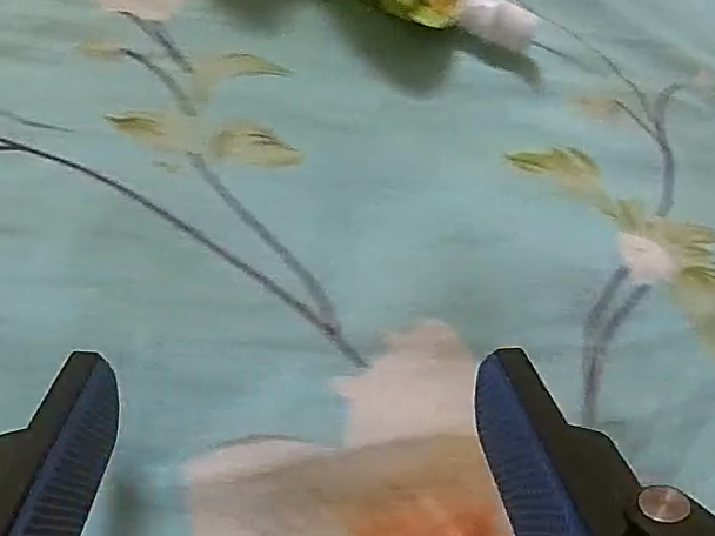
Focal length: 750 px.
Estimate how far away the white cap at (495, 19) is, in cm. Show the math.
True size: about 2.8 cm
Edge pixels: (460, 2), (532, 38)
Apparent size = sqrt((532 - 460)^2 + (38 - 2)^2) = 80 px
Distance from the camera = focal length * true size / apparent size = 750 * 2.8 / 80 = 26.2 cm
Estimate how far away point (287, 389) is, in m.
0.156
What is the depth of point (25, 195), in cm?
17.1
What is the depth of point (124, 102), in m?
0.197
